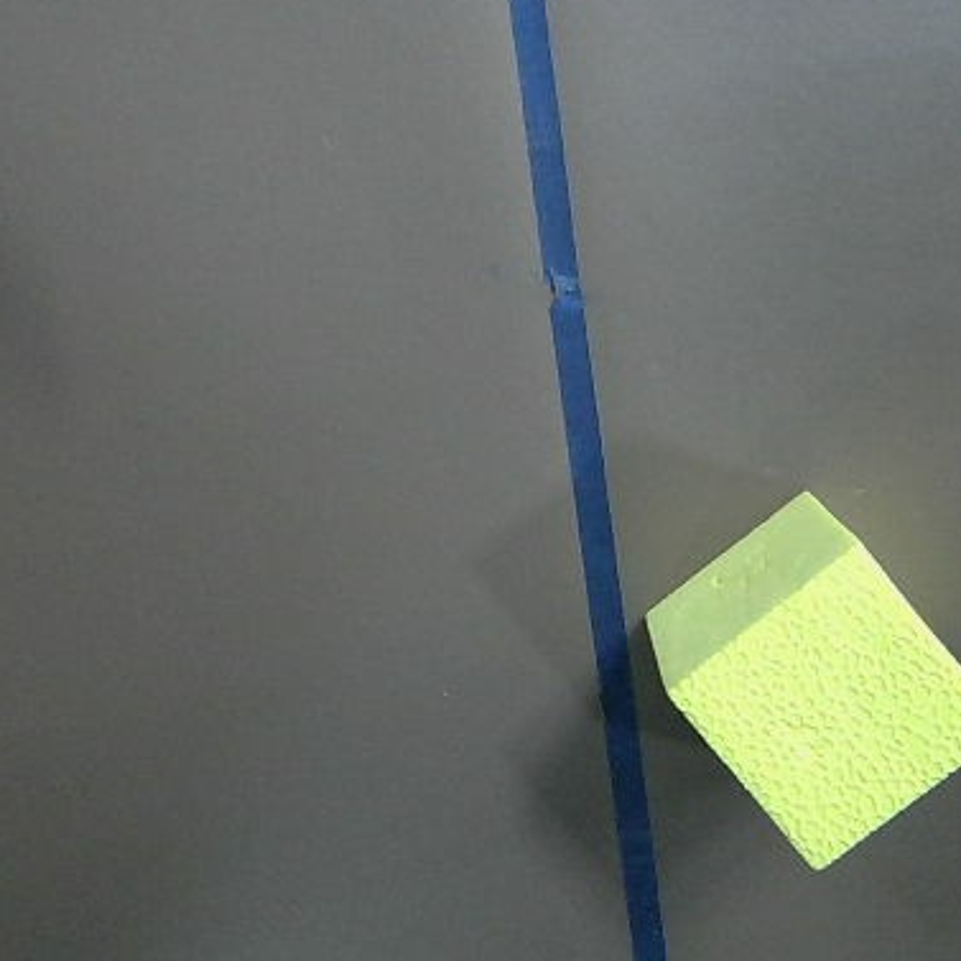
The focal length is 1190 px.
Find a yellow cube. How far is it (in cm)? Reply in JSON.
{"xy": [796, 656], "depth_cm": 28.4}
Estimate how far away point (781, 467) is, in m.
0.340
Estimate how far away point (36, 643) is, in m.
0.350
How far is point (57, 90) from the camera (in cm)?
33.5
